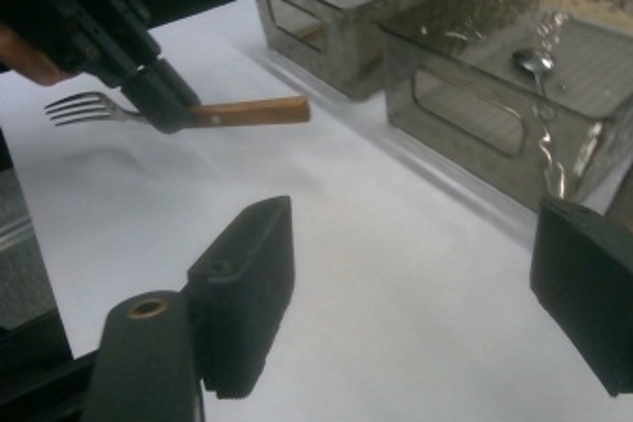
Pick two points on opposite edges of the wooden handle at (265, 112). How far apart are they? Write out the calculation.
Physical size ≈ 7.7 cm
Edges: (195, 119), (308, 108)
Size in pixels = sqrt((308 - 195)^2 + (119 - 108)^2) = 114 px
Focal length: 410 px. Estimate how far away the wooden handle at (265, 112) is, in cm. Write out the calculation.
Distance from the camera = focal length * physical size / size in pixels = 410 * 7.7 / 114 = 27.7 cm
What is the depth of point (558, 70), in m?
0.35
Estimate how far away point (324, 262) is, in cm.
23.3
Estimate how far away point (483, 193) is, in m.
0.26
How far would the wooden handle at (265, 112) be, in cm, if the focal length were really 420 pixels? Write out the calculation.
Distance from the camera = focal length * physical size / size in pixels = 420 * 7.7 / 114 = 28.4 cm
